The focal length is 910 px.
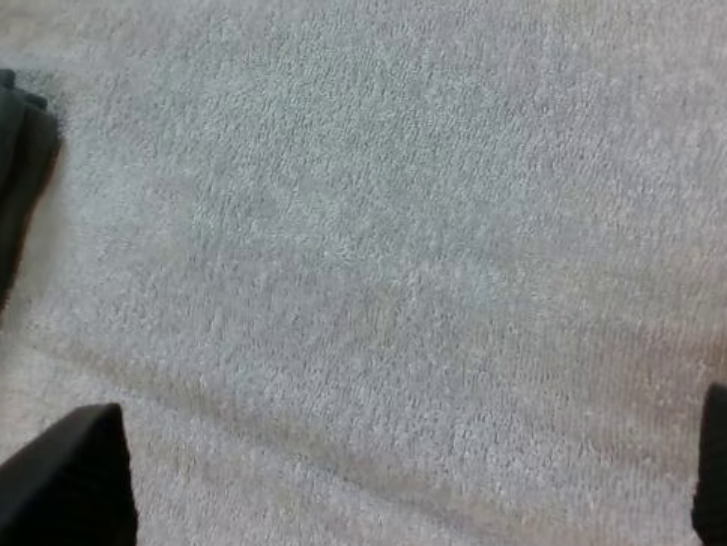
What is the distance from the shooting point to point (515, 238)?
1.211 ft

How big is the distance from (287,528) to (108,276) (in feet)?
0.531

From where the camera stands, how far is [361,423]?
15.08 inches

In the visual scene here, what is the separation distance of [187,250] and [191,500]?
117 millimetres

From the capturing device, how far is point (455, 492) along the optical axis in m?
0.359

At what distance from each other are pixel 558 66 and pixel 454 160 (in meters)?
0.057

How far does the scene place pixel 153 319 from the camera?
44.5 centimetres

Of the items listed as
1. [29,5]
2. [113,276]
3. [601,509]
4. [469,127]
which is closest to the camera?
[601,509]

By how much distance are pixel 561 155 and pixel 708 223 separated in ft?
0.207

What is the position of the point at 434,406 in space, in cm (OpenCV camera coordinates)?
(2.9, 5.4, 37.0)

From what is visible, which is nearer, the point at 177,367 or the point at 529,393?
the point at 529,393

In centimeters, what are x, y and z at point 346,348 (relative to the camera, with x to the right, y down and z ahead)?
(-0.7, 3.2, 39.4)

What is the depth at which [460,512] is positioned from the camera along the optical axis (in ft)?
1.170

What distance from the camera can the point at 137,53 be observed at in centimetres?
48.7

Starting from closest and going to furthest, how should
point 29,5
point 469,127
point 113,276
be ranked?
point 469,127 → point 113,276 → point 29,5

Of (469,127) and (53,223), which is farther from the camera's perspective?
(53,223)

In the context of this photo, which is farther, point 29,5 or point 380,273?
point 29,5

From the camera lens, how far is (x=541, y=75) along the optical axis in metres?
0.379

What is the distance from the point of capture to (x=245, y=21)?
45.8 cm

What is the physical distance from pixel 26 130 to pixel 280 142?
5.89 inches

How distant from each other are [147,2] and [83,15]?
0.045 meters

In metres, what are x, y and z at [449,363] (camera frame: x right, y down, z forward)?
(0.035, 0.036, 0.371)

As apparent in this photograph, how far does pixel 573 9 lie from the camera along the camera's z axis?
0.378 meters
